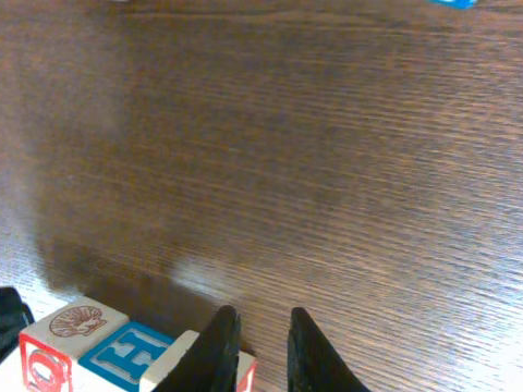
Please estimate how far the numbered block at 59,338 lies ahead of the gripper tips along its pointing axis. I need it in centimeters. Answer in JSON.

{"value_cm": 3.1}

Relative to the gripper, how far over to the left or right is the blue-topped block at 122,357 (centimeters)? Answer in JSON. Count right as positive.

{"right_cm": -5.4}

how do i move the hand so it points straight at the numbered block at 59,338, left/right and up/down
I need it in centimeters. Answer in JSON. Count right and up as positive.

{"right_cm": -8.1, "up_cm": -3.9}

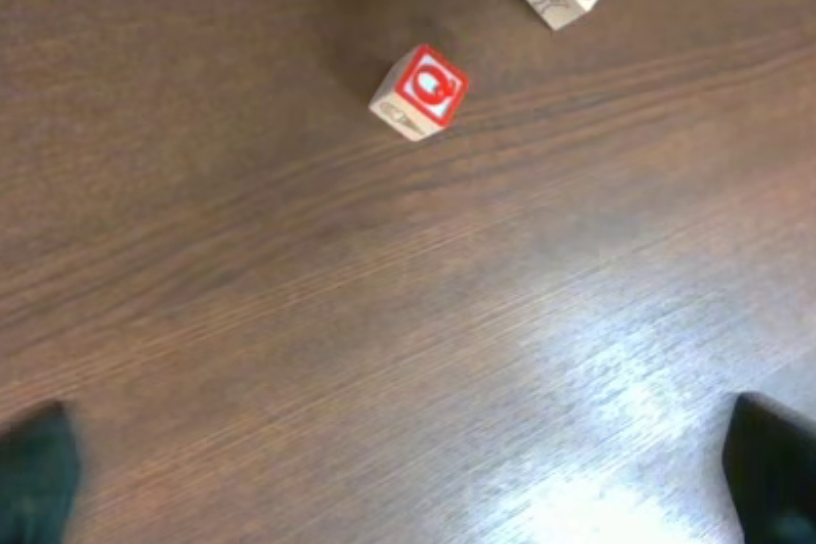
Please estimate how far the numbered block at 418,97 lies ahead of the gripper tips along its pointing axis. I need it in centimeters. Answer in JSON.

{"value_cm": 21.9}

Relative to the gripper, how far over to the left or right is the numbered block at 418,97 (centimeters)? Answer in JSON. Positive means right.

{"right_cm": 0.7}

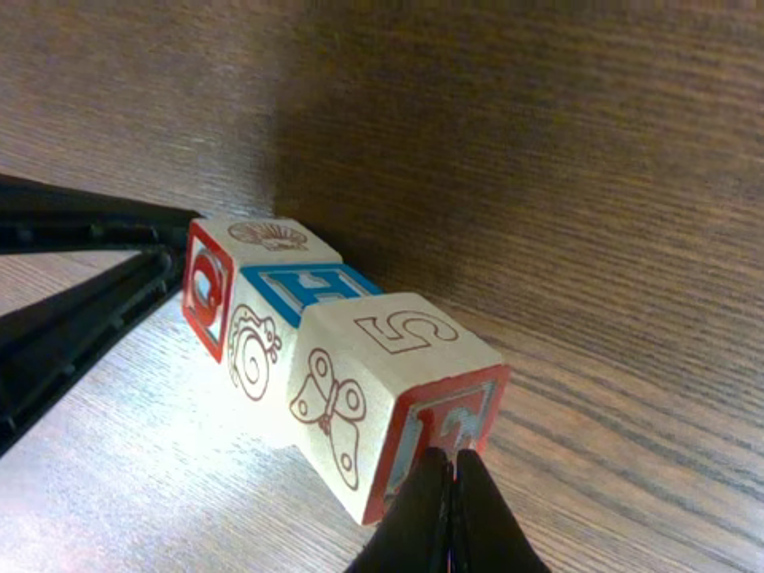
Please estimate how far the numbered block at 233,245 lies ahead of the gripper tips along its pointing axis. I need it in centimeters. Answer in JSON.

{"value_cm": 5.0}

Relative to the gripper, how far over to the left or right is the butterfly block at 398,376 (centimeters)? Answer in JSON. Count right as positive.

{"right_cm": -0.8}

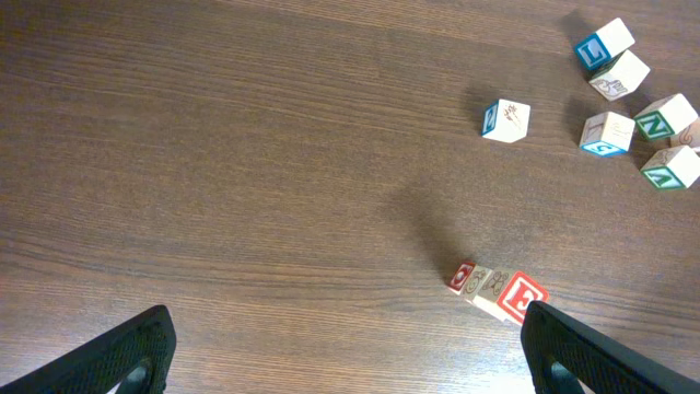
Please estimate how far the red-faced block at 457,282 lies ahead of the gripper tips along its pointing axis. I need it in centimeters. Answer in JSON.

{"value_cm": 18.5}

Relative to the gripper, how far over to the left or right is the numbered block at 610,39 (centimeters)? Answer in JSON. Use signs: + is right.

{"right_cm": 25.3}

